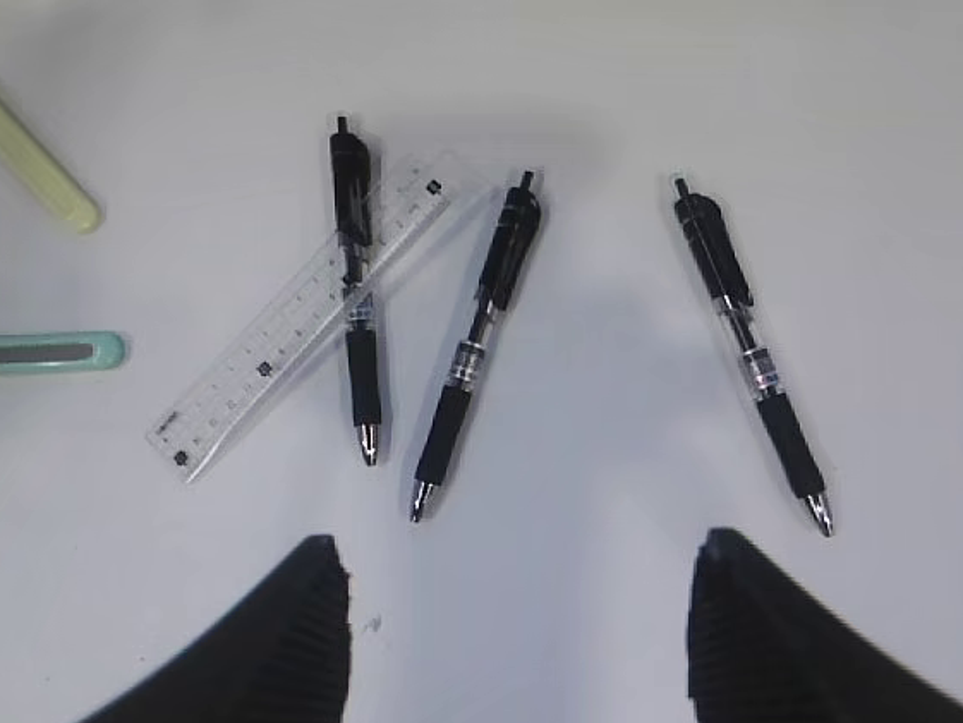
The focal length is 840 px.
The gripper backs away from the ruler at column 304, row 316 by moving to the right.
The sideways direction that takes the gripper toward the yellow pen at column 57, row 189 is left.
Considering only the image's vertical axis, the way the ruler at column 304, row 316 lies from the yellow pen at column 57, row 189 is down.
